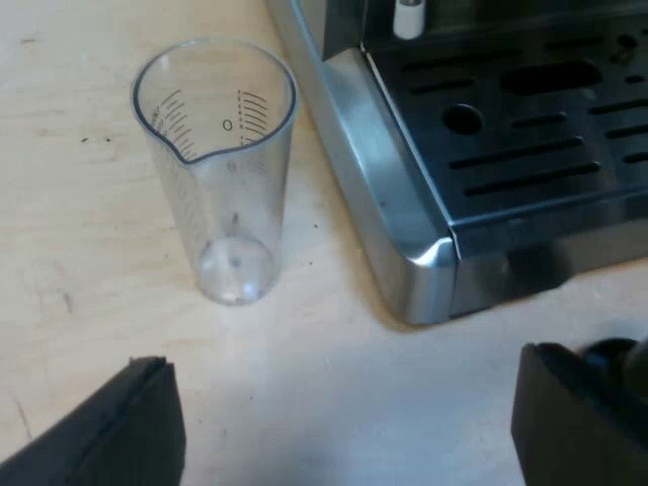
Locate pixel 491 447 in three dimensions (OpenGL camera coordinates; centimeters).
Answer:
(6.7, -7.9, -25.9)

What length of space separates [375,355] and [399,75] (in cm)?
13.3

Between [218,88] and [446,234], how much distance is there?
0.104 m

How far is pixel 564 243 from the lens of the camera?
259 millimetres

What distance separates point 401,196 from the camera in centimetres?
25.8

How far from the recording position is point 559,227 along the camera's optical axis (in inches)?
10.07

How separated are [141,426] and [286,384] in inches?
6.73

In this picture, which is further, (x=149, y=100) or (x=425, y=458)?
(x=425, y=458)

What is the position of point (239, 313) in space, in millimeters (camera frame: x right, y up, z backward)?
(-43, -25, -282)

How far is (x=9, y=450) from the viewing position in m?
0.243

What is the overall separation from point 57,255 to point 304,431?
5.61 inches

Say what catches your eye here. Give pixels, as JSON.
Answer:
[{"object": "clear measuring glass", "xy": [215, 173]}]

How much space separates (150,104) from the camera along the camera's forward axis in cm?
20.3

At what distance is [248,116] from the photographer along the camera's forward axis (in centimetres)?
23.3

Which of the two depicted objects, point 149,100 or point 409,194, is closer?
point 149,100

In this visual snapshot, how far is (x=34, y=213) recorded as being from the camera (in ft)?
0.989

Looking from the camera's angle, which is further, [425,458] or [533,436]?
[425,458]

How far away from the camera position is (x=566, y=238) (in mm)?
257
